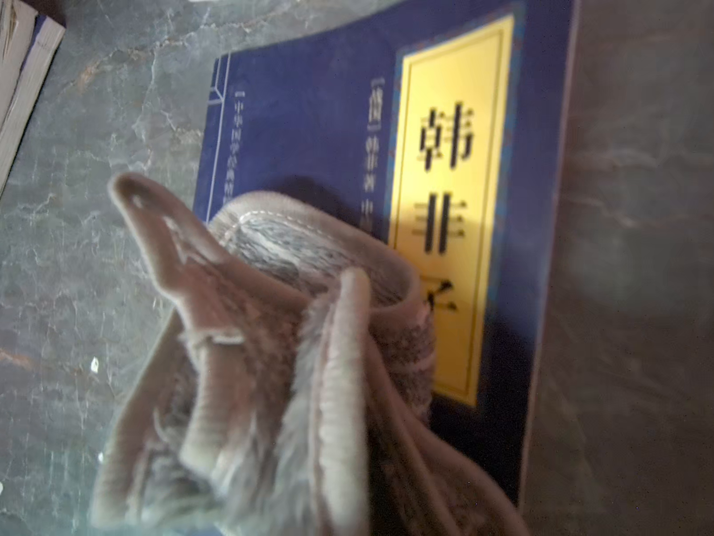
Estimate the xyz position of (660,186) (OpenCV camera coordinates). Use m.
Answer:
(0.082, -0.021, 0.088)

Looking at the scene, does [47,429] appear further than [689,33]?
Yes

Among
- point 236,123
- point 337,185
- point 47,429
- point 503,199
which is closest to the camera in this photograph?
point 503,199

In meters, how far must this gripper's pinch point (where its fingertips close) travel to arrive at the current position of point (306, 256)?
0.054

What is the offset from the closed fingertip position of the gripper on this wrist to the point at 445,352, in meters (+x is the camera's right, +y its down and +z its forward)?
(0.030, -0.028, -0.011)

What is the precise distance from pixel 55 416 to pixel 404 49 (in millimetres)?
246

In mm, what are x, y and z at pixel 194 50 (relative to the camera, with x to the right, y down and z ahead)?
(-83, -103, 145)

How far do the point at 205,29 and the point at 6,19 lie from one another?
0.448 ft

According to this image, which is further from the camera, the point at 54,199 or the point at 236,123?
the point at 54,199

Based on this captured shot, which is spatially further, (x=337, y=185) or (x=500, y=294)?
(x=337, y=185)

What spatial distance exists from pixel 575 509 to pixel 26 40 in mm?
342

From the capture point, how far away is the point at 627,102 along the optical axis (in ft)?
0.300

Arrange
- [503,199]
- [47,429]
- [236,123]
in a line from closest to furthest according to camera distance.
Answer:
[503,199]
[236,123]
[47,429]

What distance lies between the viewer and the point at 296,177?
0.111 metres

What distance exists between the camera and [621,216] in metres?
0.090

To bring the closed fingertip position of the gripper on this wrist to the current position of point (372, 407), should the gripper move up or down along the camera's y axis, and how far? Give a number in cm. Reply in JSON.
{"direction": "up", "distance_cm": 2.4}

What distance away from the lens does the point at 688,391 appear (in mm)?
84

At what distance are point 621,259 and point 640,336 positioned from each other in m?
0.020

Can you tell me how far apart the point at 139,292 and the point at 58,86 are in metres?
0.152

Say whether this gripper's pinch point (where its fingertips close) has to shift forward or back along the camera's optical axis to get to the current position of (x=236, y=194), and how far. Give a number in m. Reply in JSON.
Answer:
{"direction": "forward", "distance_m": 0.026}

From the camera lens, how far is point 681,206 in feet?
0.284

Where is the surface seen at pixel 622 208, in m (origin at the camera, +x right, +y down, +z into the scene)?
(0.074, -0.016, 0.090)

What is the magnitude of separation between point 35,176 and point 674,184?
315mm

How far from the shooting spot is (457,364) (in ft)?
0.273

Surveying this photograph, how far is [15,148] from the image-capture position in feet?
0.617

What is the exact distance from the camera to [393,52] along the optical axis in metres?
0.095

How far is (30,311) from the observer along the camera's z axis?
17.5cm
